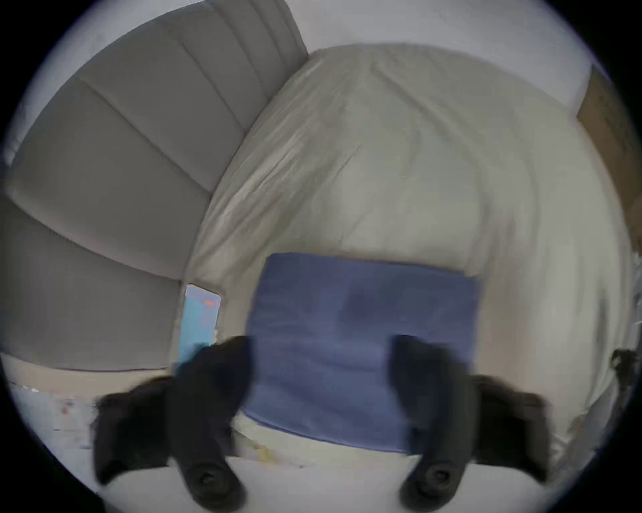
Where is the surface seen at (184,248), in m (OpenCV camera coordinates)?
(-0.223, -0.014, 0.260)

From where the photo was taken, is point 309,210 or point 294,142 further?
point 294,142

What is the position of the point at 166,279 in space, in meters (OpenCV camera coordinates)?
(-0.241, 0.035, 0.231)

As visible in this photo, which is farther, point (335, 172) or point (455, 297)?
point (335, 172)

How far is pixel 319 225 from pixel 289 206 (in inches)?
2.16

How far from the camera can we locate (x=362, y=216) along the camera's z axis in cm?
22.5

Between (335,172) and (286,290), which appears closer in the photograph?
(286,290)

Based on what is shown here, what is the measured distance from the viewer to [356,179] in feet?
0.791

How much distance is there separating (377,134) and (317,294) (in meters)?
0.263

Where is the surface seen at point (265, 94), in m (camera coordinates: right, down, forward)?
(-0.146, -0.432, 0.366)

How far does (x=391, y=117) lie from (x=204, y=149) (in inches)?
13.18

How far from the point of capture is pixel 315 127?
0.964ft

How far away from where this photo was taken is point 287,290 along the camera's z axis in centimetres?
19.9

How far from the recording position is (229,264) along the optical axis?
9.51 inches

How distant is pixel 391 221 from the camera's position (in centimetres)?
21.5

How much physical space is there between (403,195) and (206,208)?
1.038 ft

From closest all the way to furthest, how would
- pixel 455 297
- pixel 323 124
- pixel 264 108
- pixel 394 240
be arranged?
1. pixel 455 297
2. pixel 394 240
3. pixel 323 124
4. pixel 264 108

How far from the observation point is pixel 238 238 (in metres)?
0.253

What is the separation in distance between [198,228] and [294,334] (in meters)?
0.244

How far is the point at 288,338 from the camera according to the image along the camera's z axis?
0.589 ft

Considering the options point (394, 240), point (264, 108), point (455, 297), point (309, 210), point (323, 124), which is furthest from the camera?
point (264, 108)

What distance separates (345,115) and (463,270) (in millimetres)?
322

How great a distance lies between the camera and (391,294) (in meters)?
0.176
